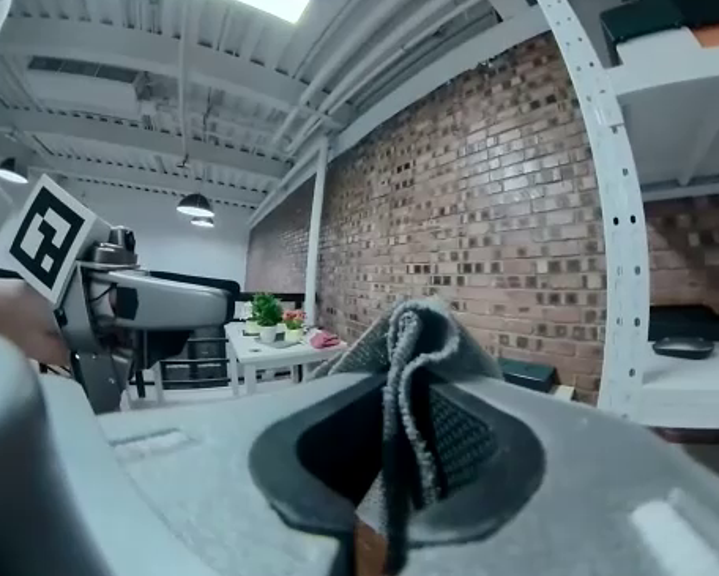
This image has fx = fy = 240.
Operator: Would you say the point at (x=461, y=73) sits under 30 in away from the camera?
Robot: No
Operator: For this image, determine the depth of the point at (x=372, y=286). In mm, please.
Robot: 1657 mm, roughly.
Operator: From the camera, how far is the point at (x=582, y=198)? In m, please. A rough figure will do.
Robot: It's 0.58 m away.
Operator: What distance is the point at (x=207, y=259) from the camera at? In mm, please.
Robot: That's 4613 mm.
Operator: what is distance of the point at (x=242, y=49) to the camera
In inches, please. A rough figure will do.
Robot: Maybe 56 in.
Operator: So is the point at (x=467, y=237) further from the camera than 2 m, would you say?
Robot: No
